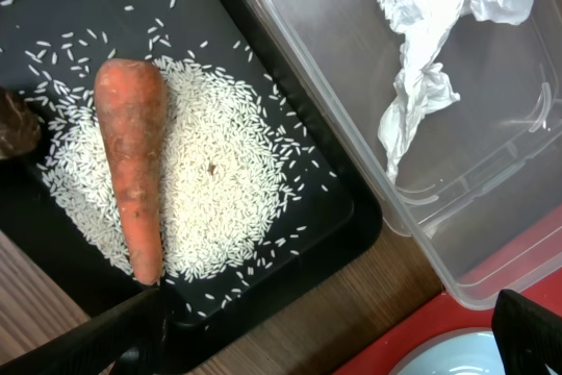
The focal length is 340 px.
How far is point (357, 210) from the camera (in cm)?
25.7
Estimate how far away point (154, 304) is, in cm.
9.0
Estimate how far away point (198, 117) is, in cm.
22.5
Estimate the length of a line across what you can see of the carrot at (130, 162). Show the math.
Real span ≈ 12.3 cm
Edge pixels: (130, 60), (130, 257)
Span in pixels = 257 - 60 = 197 px
